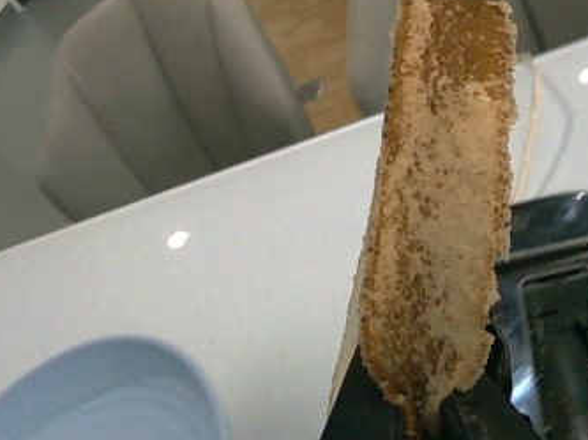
Input: Depth of point (398,135) from the viewer in inches?
Output: Along the camera's viewing axis, point (398,135) is 3.6 inches out.
Input: Who's closer to the camera, point (147,108) or the bread at pixel (433,207)?
Output: Between the bread at pixel (433,207) and point (147,108), the nearer to the camera turns out to be the bread at pixel (433,207).
Input: Is point (75,186) farther from the camera than point (161,424), or is it the other way around?
Output: Between point (75,186) and point (161,424), the more distant from the lens is point (75,186).
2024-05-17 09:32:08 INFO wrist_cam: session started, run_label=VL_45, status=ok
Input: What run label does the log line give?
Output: The run label in the log line is VL_45.
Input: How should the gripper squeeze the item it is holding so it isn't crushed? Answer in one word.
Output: Gently
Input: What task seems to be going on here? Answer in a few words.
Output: Moving a slice of bread
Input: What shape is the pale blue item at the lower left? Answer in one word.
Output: Round
